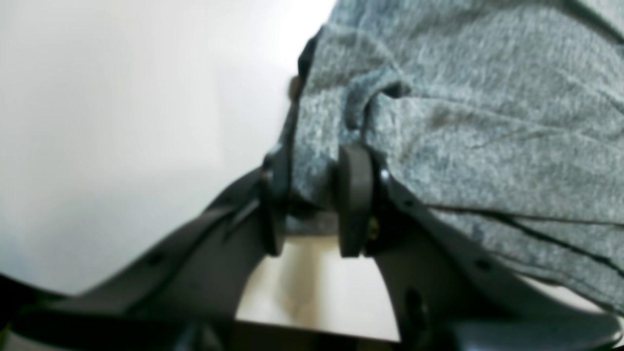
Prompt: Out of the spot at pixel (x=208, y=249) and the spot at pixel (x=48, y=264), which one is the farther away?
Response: spot at pixel (x=48, y=264)

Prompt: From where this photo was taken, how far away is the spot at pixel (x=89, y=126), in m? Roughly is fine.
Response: 0.14

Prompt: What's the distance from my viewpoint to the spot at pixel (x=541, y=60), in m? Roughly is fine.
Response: 0.19

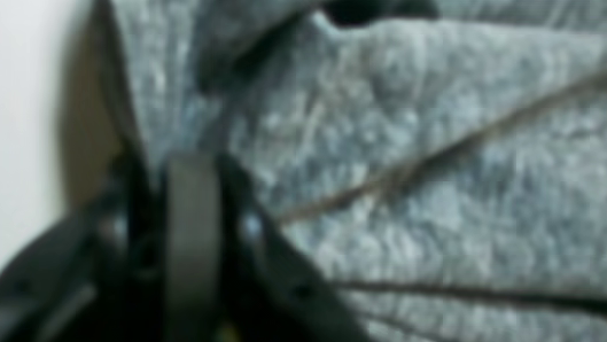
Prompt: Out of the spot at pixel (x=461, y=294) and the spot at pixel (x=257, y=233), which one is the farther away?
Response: spot at pixel (x=461, y=294)

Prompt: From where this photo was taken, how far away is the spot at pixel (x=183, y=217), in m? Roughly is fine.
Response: 0.10

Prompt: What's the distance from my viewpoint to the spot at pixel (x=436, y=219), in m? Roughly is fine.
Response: 0.17

